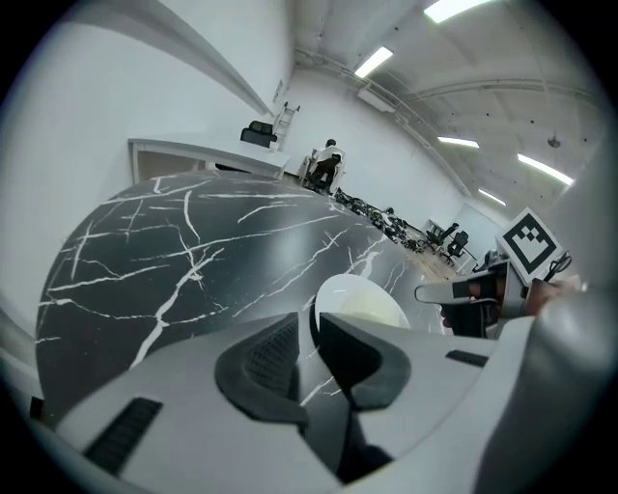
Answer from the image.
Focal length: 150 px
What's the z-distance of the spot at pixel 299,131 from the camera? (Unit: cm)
335
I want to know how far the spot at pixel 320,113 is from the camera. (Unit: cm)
309
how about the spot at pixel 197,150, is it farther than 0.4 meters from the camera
yep
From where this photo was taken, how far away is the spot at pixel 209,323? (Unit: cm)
11
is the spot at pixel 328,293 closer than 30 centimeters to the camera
yep
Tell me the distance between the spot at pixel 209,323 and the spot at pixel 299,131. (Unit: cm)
450
